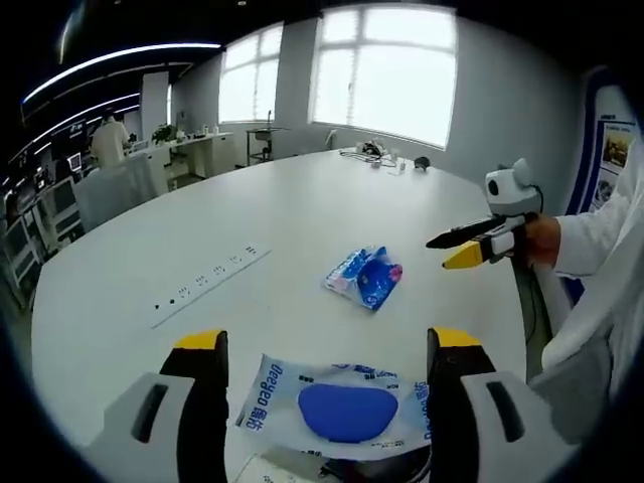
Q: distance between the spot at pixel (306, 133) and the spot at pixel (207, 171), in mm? 1763mm
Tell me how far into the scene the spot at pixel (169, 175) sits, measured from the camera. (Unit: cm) 339.3cm
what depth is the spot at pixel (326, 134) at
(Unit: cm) 248.2cm
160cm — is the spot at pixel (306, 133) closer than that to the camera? no
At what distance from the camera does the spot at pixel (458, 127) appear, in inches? 62.2in
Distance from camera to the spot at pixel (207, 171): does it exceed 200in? no
